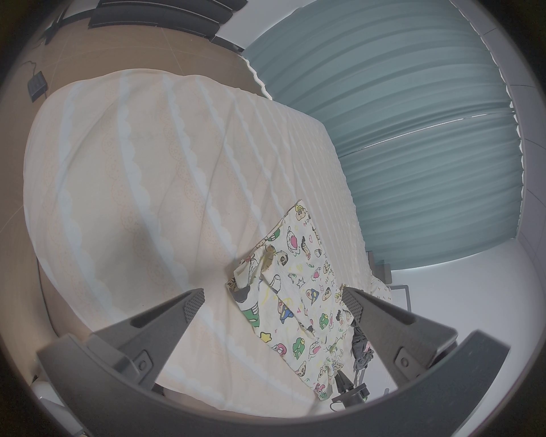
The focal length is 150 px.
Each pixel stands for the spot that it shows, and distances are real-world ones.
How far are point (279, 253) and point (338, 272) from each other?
40.2 centimetres

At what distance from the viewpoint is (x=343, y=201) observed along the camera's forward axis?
86.8 cm

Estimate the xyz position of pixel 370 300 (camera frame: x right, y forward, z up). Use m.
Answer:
(0.051, 0.062, -0.043)

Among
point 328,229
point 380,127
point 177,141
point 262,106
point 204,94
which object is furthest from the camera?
point 380,127

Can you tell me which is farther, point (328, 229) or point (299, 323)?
point (328, 229)

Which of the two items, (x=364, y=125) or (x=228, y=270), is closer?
(x=228, y=270)

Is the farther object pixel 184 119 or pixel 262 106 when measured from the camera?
pixel 262 106

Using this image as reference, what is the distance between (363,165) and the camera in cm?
126.2

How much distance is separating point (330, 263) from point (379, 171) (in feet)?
4.19

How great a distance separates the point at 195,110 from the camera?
0.19 meters

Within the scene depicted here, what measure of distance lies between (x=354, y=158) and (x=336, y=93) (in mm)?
654

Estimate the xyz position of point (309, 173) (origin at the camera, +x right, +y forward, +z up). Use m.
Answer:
(0.130, 0.500, 0.157)

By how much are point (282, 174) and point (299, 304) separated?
282mm

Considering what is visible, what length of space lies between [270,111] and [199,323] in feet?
1.73

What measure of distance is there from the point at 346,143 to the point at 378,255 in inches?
58.34

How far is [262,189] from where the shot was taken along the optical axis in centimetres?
27.8

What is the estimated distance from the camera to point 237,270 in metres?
0.17

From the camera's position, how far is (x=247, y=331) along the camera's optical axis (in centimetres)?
17.6

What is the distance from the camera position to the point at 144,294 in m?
0.10

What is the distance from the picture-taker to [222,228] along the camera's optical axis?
0.633 feet

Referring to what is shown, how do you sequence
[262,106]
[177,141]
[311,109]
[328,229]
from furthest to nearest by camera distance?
[311,109] → [328,229] → [262,106] → [177,141]

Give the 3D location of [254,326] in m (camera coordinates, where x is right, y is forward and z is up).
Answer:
(-0.025, 0.179, -0.152)

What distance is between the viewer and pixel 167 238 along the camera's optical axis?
134mm
